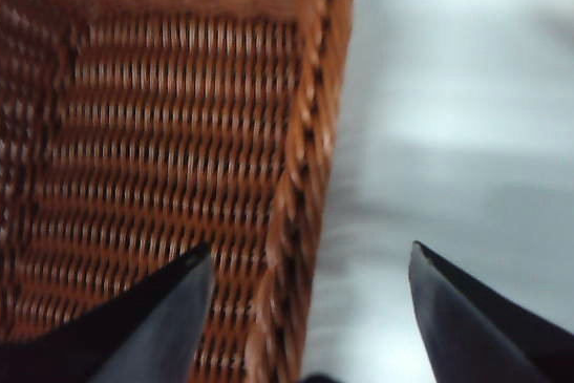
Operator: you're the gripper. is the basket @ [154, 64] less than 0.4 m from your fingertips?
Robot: Yep.
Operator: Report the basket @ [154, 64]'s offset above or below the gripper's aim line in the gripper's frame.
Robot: 0.032 m up.
